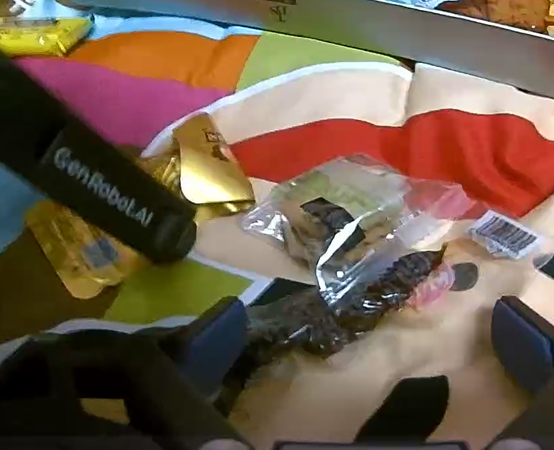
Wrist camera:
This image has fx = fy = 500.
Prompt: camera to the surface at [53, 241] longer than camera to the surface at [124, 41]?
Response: No

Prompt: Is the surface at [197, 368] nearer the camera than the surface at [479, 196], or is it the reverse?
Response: Pretty sure it's the surface at [197, 368].

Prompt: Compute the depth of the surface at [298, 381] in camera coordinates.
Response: It's about 147 mm away.

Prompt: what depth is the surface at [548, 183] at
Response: The camera is 182 mm from the surface at [548, 183].

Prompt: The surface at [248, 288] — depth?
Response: Looks like 184 mm.

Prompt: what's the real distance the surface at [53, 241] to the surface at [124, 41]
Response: Just about 134 mm.

